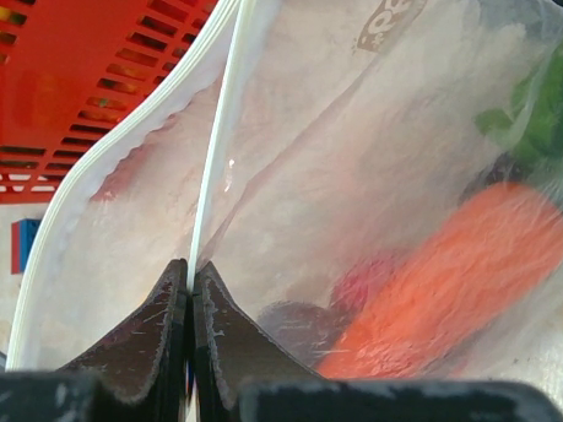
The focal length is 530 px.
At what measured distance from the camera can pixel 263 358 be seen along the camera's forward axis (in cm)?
8.2

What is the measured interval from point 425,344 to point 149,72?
0.305 meters

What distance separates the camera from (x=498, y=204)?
23.2cm

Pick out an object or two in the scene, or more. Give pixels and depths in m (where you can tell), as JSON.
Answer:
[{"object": "bag", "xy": [374, 82]}, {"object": "carrot", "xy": [445, 277], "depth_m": 0.229}, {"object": "zipper", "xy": [222, 118]}]

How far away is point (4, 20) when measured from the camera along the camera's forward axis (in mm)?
309

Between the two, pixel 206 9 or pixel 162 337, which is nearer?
pixel 162 337

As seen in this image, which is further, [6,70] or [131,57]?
[131,57]

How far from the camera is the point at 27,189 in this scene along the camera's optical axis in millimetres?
437

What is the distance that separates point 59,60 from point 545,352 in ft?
1.166

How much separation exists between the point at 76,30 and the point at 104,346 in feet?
1.058

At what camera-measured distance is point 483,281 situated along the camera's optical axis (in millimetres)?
231

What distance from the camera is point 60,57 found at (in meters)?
0.357

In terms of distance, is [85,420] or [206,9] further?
[206,9]

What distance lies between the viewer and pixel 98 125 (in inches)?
16.96

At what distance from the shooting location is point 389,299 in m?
0.222

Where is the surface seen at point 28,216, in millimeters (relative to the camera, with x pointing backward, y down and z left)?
(-653, 8, 329)

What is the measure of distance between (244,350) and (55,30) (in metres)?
0.324

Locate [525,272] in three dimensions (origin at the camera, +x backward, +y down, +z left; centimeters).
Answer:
(-23.1, 2.5, -9.8)
